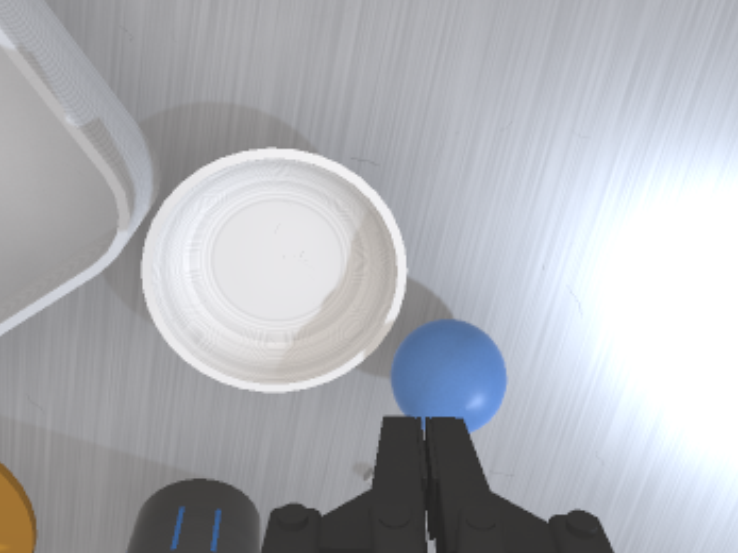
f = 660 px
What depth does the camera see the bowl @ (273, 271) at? Roughly 22.1 cm
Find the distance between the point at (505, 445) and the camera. Roughly 26.4 cm
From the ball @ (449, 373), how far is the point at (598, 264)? Roughly 7.5 cm
